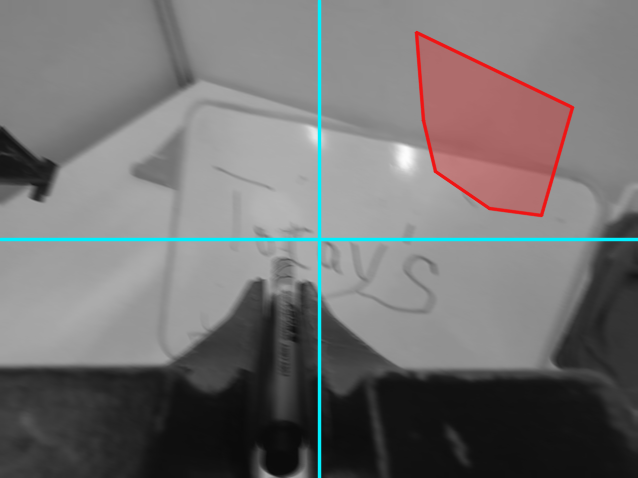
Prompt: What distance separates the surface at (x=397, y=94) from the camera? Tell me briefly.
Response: I'd say 70.6 cm.

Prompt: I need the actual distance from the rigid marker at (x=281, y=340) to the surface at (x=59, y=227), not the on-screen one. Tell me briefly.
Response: I get 66.8 cm.

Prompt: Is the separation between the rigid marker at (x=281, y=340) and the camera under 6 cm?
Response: nope

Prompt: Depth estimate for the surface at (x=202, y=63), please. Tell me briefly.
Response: That's 92.0 cm.

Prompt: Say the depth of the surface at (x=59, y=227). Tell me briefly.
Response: I'd estimate 64.4 cm.

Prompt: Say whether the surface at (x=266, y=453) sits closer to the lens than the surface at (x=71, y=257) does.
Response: yep

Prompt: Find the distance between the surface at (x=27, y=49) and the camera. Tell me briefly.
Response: Close to 68.8 cm.

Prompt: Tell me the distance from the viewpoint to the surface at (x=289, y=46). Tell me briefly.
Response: Roughly 76.4 cm from the viewpoint.

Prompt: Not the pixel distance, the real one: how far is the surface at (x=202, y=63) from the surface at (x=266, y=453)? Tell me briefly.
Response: That's roughly 97.1 cm.

